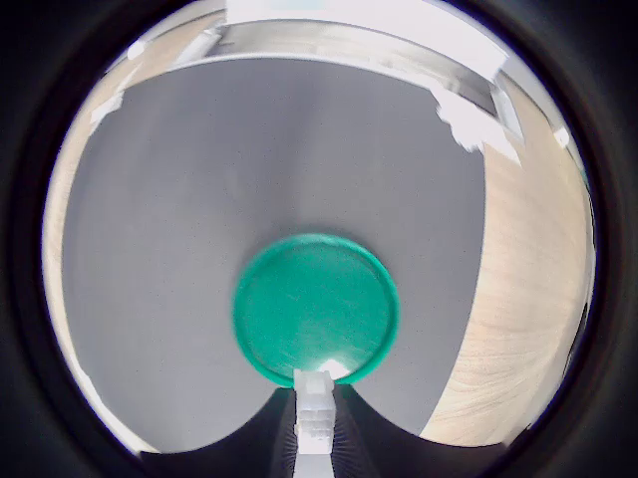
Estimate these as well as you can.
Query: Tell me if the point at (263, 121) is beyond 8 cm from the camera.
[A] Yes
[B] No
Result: A
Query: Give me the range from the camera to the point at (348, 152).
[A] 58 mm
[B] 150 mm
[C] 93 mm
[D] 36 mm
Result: B
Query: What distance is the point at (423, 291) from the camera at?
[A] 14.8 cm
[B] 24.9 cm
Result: A
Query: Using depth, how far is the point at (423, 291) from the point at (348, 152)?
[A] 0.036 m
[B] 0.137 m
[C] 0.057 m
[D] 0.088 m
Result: D
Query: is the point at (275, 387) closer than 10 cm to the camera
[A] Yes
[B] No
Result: B
